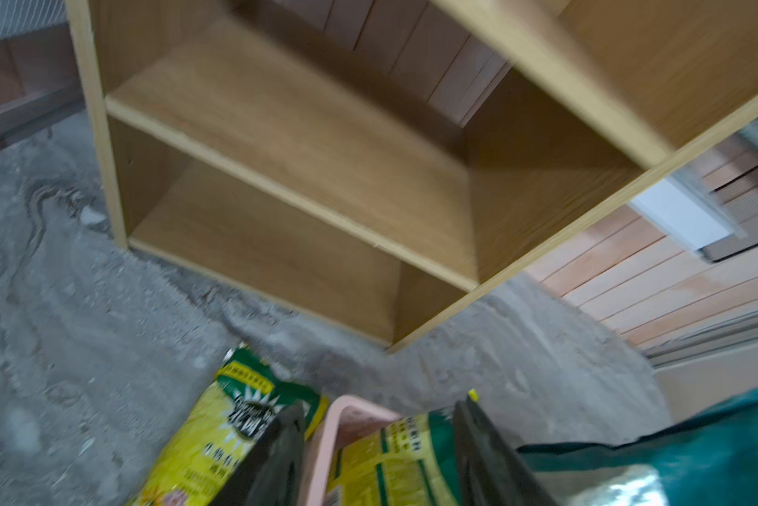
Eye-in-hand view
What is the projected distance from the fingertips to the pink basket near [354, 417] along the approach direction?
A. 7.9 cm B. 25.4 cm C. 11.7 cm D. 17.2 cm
C. 11.7 cm
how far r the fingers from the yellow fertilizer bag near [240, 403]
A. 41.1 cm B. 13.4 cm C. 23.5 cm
C. 23.5 cm
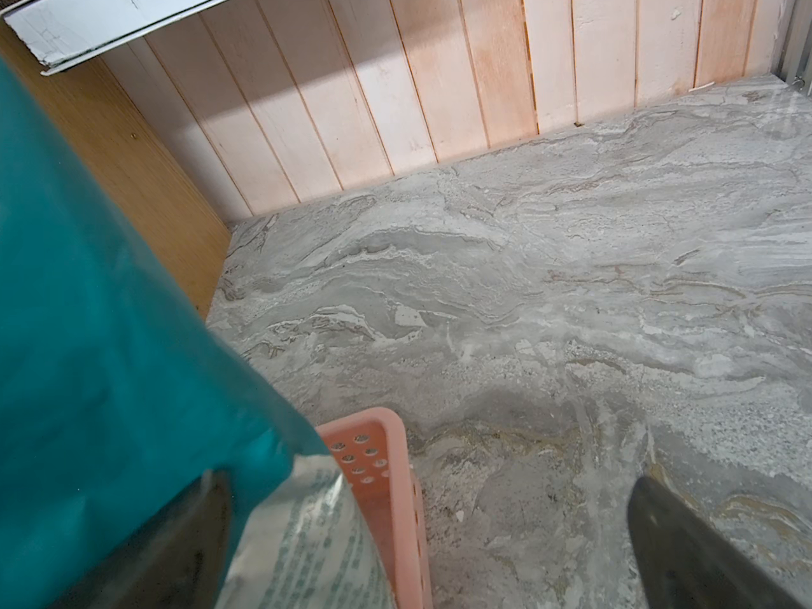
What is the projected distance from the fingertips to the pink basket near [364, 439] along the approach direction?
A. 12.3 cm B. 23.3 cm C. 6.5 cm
A. 12.3 cm
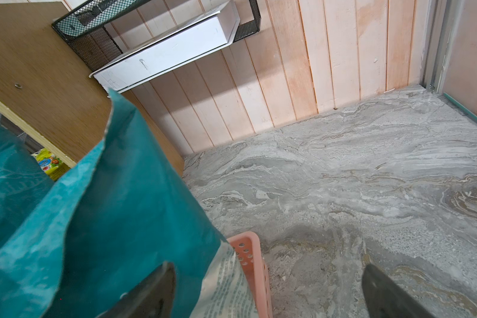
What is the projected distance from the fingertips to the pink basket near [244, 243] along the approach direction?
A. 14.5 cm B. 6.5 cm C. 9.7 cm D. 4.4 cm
A. 14.5 cm
